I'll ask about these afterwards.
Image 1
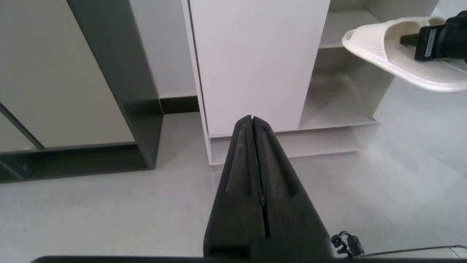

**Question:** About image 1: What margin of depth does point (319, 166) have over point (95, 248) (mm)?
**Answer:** 136 millimetres

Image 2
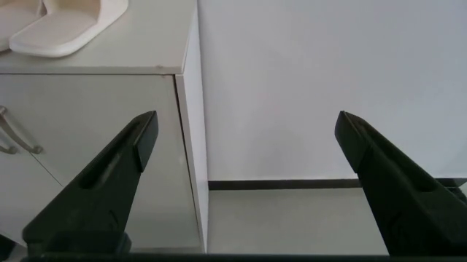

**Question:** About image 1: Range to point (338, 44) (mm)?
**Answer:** 467 millimetres

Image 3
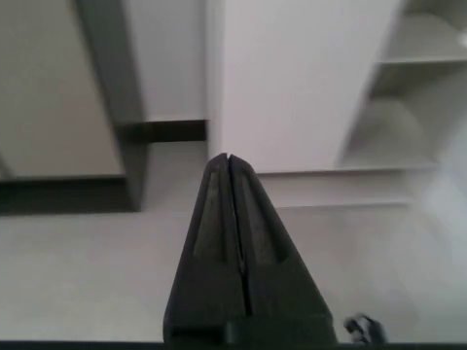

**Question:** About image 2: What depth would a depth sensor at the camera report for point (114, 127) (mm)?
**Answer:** 403 millimetres

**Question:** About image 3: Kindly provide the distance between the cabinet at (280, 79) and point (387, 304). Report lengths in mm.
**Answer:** 436 millimetres

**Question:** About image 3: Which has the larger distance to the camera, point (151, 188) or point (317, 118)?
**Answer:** point (151, 188)

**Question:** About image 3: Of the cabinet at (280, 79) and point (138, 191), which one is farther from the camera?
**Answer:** point (138, 191)

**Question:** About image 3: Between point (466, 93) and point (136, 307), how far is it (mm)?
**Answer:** 670 millimetres

